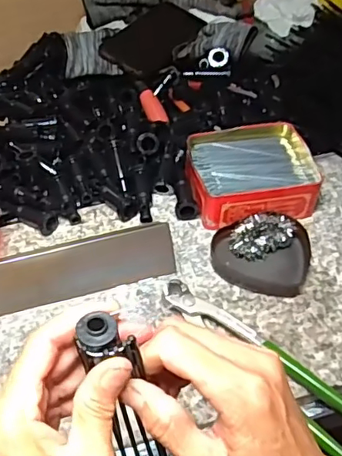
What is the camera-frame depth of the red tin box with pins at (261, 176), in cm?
57.5
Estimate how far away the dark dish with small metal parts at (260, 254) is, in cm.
52.6
